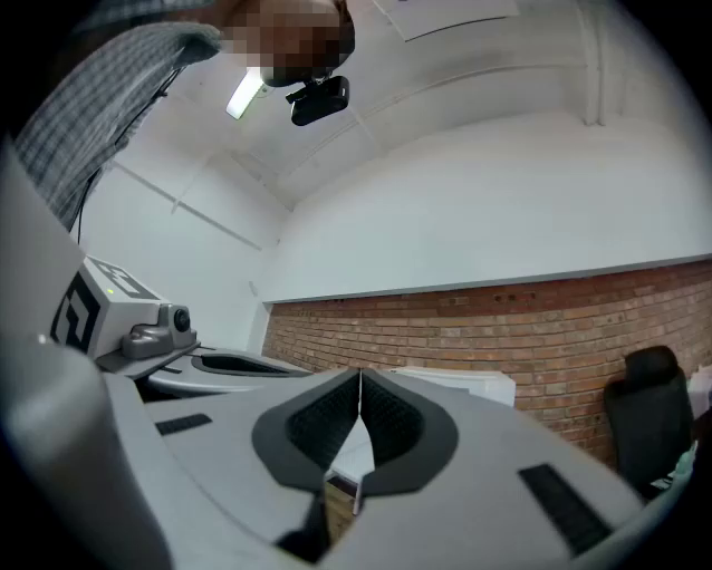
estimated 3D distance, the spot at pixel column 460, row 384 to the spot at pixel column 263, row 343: 227 cm
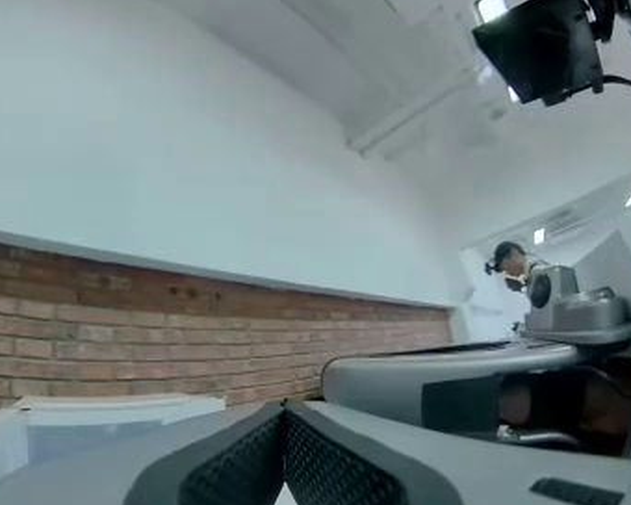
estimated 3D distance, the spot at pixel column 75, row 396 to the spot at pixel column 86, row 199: 63 cm
